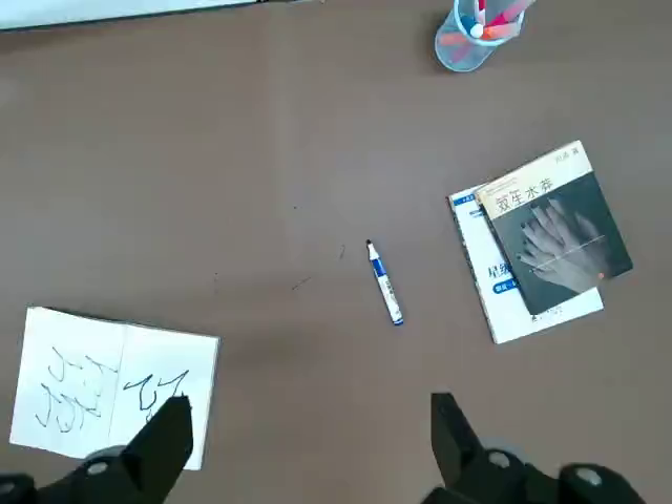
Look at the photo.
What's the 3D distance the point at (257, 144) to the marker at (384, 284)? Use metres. 0.283 metres.
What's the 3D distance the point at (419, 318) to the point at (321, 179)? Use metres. 0.259 metres.
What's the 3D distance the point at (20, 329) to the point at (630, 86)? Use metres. 0.998 metres.
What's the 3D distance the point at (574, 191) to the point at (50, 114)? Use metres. 0.780 metres.
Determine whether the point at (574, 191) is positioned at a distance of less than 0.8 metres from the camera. Yes.
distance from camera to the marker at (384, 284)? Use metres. 0.613 metres.
